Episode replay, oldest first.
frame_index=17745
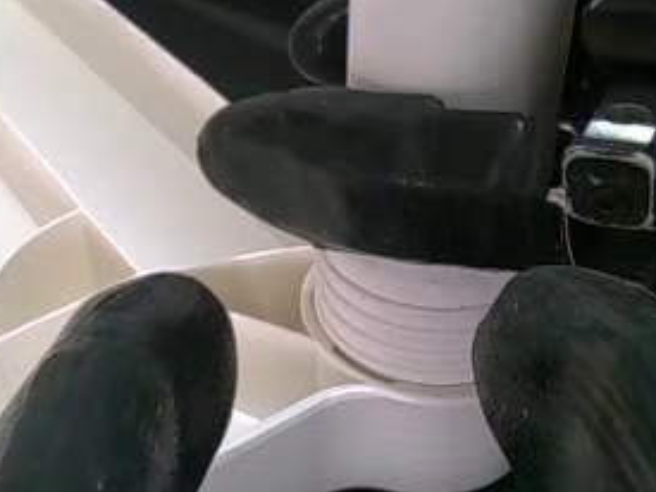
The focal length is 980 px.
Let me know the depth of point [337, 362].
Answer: 152 mm
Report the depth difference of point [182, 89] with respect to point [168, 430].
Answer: 144 mm
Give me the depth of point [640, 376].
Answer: 69 mm
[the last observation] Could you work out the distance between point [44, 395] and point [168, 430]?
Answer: 10 mm
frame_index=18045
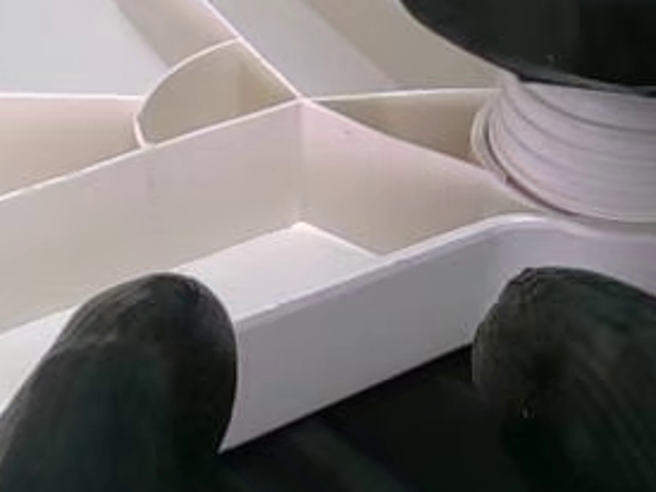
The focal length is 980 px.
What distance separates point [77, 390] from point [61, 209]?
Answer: 60 mm
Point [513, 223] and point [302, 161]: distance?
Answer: 36 mm
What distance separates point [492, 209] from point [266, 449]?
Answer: 44 mm
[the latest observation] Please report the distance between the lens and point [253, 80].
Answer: 151 mm
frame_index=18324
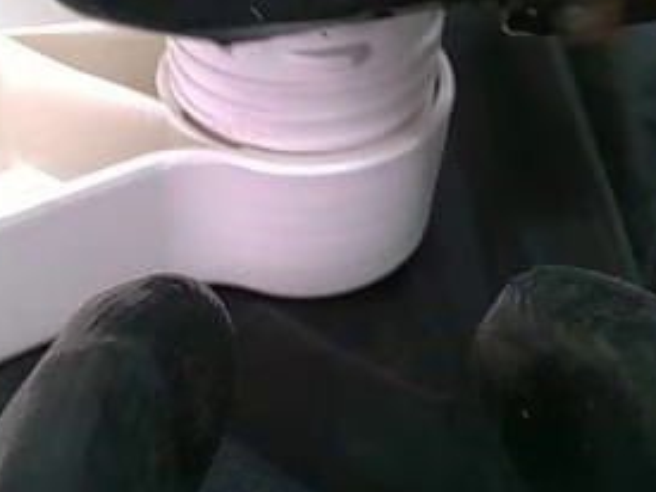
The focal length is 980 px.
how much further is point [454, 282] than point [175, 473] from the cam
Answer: 66 mm
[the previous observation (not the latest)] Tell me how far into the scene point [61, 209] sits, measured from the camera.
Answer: 124 mm
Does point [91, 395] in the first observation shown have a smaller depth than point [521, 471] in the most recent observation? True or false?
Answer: true
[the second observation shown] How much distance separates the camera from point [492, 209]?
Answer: 130 mm
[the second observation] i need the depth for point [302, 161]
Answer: 145 mm
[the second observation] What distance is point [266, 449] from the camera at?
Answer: 131 mm
